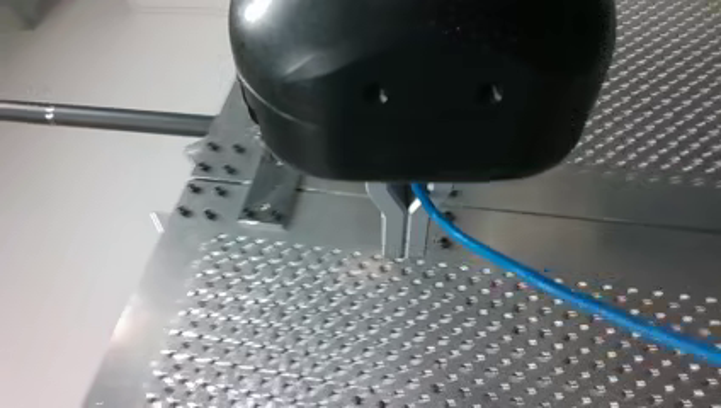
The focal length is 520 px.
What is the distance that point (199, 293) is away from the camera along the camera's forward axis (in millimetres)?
485

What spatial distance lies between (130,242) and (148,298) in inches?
38.82

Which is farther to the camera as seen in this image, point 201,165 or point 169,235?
point 201,165

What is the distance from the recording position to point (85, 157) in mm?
1569

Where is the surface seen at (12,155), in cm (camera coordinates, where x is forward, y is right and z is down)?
(160.3, -109.5, -20.0)

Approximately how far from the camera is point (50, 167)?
5.115 feet

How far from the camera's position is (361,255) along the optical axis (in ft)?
1.594

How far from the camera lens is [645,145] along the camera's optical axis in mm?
520

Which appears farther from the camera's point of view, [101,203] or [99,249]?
[101,203]

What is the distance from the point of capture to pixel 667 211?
0.475 m

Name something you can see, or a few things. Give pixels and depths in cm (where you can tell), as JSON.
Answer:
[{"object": "blue cable", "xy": [596, 301]}, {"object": "perforated tabletop", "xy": [340, 340], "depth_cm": 44.2}]

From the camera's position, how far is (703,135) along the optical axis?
0.519 m

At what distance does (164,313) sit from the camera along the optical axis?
1.563ft

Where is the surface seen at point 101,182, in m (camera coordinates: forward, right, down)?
(1.504, -0.768, -0.109)

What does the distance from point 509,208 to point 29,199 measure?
1.490m

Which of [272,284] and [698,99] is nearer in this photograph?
[272,284]

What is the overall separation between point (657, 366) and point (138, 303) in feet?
1.469

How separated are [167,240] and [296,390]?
0.691ft
